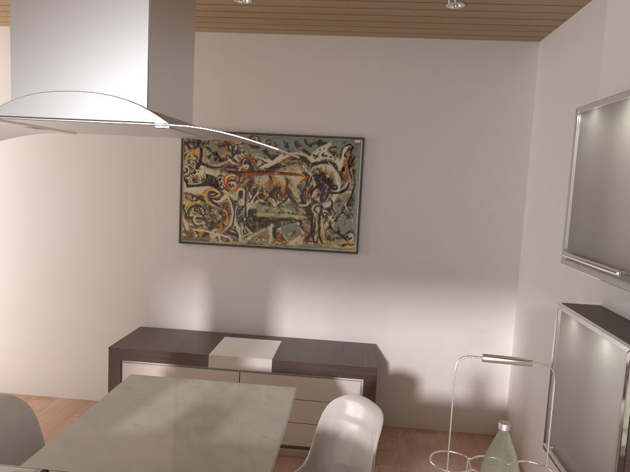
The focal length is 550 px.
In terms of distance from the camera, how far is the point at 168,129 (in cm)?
94

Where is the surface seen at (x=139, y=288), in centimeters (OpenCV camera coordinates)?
(-128, 38, 397)

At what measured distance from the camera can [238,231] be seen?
3851 millimetres

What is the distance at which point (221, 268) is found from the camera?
3.90 m

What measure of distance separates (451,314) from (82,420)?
2507 mm

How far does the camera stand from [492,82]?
11.9 ft

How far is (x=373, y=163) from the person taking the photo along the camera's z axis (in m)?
3.74

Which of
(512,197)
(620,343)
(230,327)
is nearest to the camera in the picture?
(620,343)

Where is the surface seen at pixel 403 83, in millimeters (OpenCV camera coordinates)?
(598, -1024, 3670)

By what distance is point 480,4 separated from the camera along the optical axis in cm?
291

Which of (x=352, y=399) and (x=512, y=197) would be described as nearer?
(x=352, y=399)

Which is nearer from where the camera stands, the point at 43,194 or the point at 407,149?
the point at 407,149

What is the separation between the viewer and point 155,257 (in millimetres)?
3937

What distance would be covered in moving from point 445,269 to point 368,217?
64cm

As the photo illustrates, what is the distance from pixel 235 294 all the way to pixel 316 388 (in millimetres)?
947

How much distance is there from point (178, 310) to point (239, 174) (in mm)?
1089

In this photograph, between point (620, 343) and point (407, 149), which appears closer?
point (620, 343)

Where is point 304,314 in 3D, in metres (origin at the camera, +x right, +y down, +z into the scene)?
(-0.07, 0.56, 3.88)

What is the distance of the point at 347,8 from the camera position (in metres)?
3.09

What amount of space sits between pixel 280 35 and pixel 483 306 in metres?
2.32

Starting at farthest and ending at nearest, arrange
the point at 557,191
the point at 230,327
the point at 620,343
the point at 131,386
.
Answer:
the point at 230,327 > the point at 557,191 > the point at 131,386 > the point at 620,343

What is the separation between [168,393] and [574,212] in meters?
1.83

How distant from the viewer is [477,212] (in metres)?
3.71
